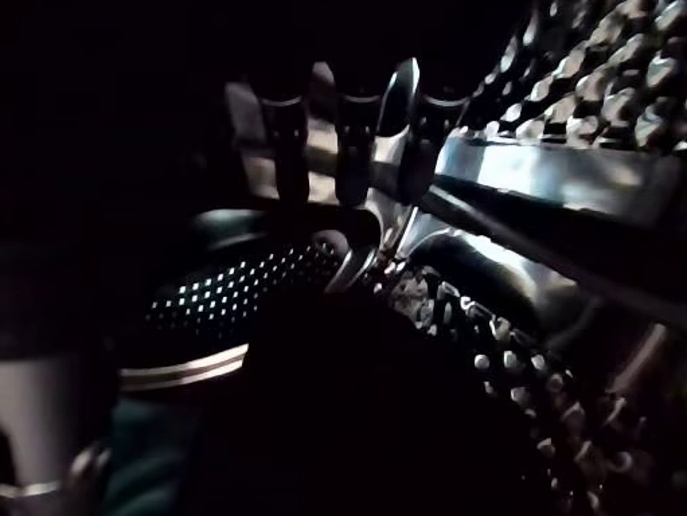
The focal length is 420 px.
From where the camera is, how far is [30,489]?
0.120 meters

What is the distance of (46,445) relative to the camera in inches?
4.49

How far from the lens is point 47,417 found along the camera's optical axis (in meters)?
0.110

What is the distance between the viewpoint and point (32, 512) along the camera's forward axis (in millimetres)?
124

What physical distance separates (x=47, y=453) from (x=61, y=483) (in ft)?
0.047

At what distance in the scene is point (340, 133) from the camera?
0.450 ft

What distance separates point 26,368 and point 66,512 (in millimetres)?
64

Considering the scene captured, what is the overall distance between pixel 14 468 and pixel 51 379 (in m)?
0.035

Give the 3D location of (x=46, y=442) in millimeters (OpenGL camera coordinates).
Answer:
(-82, -51, -114)

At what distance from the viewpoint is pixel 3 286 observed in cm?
8.3

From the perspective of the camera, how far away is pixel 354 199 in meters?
0.171

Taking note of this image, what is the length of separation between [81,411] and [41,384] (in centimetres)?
1.7

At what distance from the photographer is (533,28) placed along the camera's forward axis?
0.243 metres

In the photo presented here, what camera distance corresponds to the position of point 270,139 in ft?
0.436

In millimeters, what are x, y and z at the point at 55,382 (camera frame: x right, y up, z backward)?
(-73, -32, -106)

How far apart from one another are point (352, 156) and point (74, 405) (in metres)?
0.111

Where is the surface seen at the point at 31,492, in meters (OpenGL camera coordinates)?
(-0.092, -0.069, -0.120)
